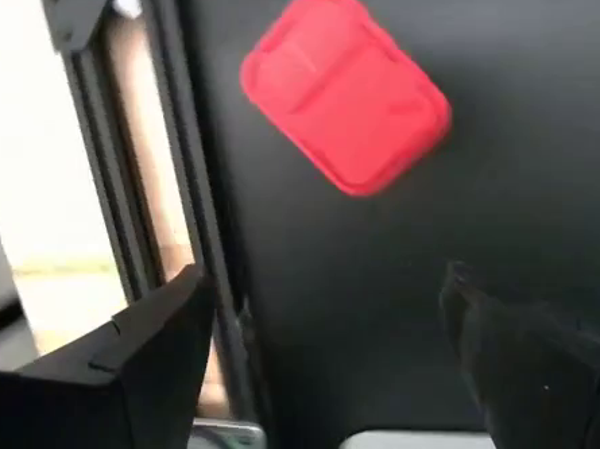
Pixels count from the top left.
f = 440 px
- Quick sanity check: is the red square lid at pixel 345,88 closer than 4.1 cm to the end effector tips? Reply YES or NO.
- NO
